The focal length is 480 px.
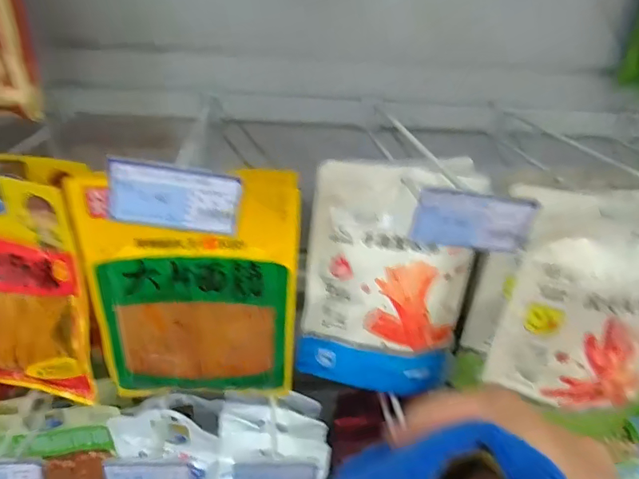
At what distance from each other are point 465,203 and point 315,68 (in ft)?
1.25

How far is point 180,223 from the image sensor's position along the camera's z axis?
0.30 metres

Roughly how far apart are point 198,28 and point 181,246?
321 mm

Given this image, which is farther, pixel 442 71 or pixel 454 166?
pixel 442 71

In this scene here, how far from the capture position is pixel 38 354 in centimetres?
49.3

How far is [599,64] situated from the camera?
2.225ft

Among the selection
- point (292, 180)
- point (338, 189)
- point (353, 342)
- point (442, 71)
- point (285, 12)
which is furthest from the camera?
point (442, 71)

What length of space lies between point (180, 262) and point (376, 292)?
0.20 m

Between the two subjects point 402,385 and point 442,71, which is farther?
point 442,71

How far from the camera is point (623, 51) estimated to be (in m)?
0.65

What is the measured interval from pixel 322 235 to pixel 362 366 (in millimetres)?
162

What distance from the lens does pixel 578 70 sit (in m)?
0.68

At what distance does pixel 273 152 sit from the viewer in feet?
2.26

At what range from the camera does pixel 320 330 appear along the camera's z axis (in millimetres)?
526

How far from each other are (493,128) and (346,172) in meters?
0.30

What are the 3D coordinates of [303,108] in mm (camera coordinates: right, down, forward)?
(-22, -177, 642)

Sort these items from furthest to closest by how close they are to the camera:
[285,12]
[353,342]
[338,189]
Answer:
[285,12], [353,342], [338,189]

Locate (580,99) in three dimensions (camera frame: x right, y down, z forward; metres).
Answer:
(0.367, -0.198, 0.689)

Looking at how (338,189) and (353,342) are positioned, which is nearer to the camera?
(338,189)

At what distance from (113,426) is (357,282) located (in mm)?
353

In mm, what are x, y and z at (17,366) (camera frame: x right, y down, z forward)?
(-322, 135, 497)

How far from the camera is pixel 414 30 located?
0.64 meters

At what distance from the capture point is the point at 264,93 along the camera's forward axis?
0.63 meters
